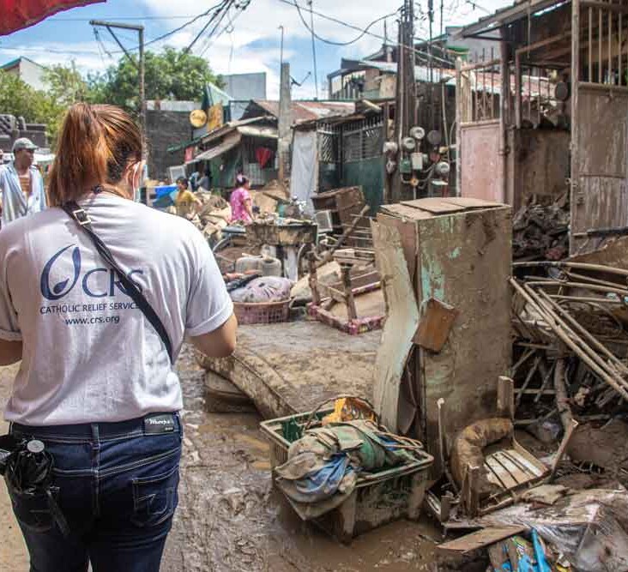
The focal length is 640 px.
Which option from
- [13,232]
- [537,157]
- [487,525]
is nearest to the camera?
[13,232]

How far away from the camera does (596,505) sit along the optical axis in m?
2.88

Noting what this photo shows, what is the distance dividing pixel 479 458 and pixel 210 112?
2627 centimetres

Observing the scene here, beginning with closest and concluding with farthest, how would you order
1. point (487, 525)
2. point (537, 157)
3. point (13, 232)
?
point (13, 232), point (487, 525), point (537, 157)

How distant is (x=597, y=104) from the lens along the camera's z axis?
6609 mm

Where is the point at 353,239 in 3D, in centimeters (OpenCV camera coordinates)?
(80, -93, 1286)

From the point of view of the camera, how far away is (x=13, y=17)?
3244mm

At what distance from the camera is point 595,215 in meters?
6.69

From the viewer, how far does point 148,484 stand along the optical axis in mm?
1598

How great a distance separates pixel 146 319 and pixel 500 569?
190 centimetres

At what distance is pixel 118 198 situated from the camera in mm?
1634

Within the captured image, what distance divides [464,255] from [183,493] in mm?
2148

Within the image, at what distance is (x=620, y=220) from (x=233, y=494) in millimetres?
5214

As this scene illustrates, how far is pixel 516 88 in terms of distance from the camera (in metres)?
8.49

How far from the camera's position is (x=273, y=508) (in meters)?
3.62

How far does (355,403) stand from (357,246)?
9016mm

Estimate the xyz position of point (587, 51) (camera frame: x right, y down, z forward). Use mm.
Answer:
(3385, -2912, 7930)

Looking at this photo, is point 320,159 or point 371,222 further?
point 320,159

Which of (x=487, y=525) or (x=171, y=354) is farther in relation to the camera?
(x=487, y=525)

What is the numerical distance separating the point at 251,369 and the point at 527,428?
6.41 ft

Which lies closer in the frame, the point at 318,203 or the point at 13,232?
the point at 13,232

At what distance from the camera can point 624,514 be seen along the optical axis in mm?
2814

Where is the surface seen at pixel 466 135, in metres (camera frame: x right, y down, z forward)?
(2.27, -2.25, 9.55)
